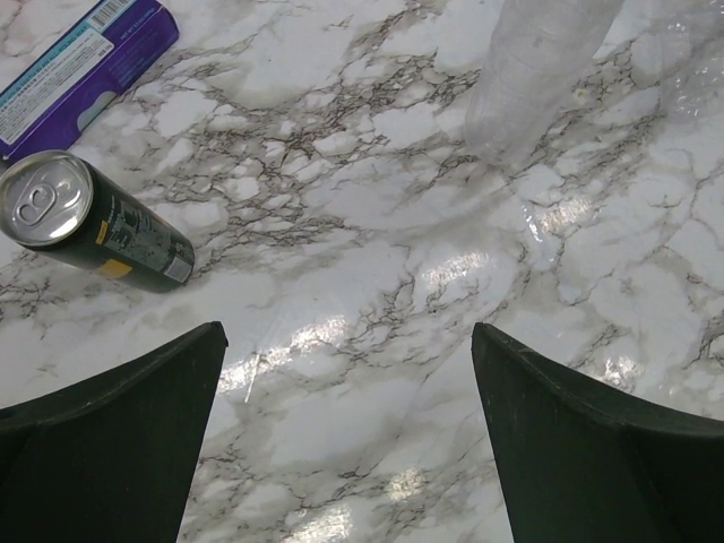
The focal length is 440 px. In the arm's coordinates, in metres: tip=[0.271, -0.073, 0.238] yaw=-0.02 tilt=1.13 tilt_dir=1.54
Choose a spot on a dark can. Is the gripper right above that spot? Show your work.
Dark can: pixel (63, 209)
Where the gripper would land: (351, 367)
Error right in the image ≈ -0.154 m
Error up in the image ≈ 0.074 m
Image right, in the arm's axes = (cos(yaw), sin(yaw)) = (cos(-0.02), sin(-0.02)) = (1.000, -0.020)
Image up, in the arm's axes = (-sin(yaw), cos(yaw)) = (0.020, 1.000)
Move = error right × image right + error up × image up = -0.154 × (1.000, -0.020) + 0.074 × (0.020, 1.000) = (-0.153, 0.077) m
Target = tip + move = (0.271, -0.073) + (-0.153, 0.077) = (0.118, 0.004) m
Length of the move = √((-0.153)² + 0.077²) = 0.171 m
Lined up (within 0.02 m)? 0.171 ≥ 0.02, so no
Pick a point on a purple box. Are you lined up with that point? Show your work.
Purple box: pixel (119, 39)
Where the gripper would land: (351, 367)
Error right in the image ≈ -0.204 m
Error up in the image ≈ 0.275 m
Image right, in the arm's axes = (cos(yaw), sin(yaw)) = (cos(-0.02), sin(-0.02)) = (1.000, -0.020)
Image up, in the arm's axes = (-sin(yaw), cos(yaw)) = (0.020, 1.000)
Move = error right × image right + error up × image up = -0.204 × (1.000, -0.020) + 0.275 × (0.020, 1.000) = (-0.198, 0.279) m
Target = tip + move = (0.271, -0.073) + (-0.198, 0.279) = (0.073, 0.206) m
Length of the move = √((-0.198)² + 0.279²) = 0.342 m
Lined up (within 0.02 m)? 0.342 ≥ 0.02, so no
